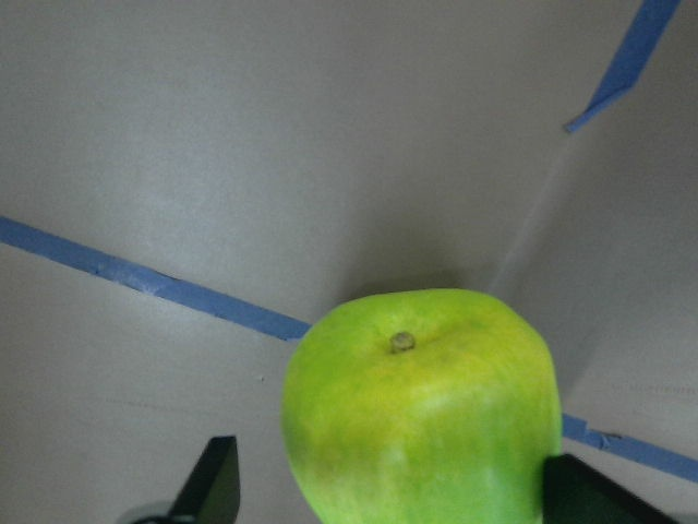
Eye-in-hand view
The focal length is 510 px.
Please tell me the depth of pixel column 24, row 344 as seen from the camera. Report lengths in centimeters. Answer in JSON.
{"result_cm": 19.8}
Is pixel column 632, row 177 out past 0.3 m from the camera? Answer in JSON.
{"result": false}
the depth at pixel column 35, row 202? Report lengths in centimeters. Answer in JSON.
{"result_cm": 17.7}
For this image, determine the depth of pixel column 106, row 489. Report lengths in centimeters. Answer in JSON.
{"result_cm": 22.1}
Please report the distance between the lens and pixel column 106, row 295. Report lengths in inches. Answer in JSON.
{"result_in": 7.4}
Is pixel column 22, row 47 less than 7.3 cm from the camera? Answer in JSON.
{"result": false}
